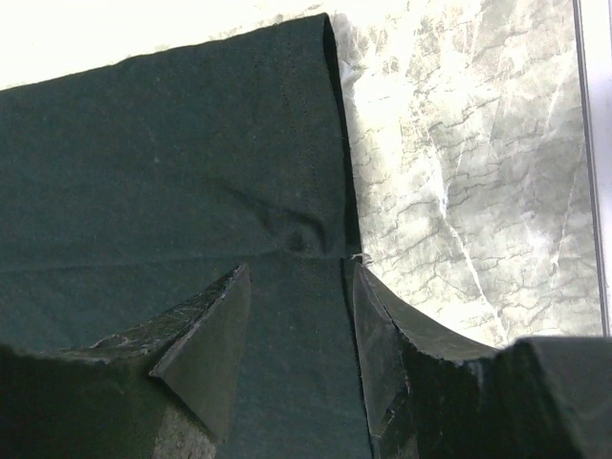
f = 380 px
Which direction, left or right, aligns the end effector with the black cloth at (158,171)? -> left
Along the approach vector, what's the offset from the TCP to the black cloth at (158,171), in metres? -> about 0.065 metres
